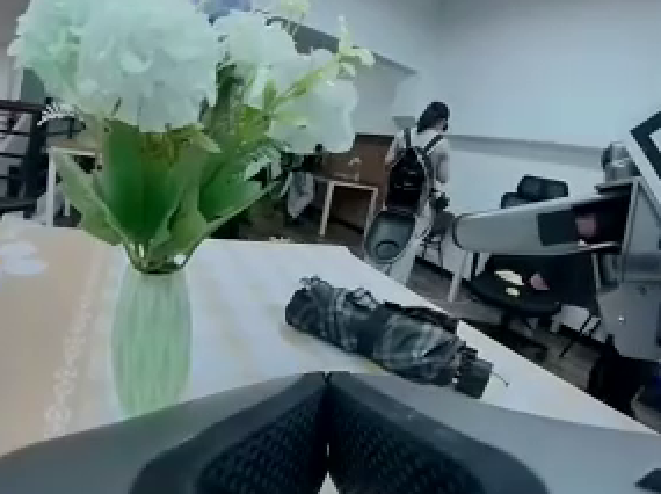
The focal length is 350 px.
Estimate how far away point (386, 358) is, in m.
0.366
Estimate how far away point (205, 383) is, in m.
0.297
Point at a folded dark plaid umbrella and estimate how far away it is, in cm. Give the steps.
Location: (383, 330)
Endpoints: (291, 296), (492, 369)
Size in the image = √((492 − 291)² + (369 − 296)²) = 214 px
Real size ≈ 25.1 cm
Distance = focal length × real size / size in the image = 350 × 25.1 / 214 = 41.1 cm
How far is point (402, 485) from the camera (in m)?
0.071
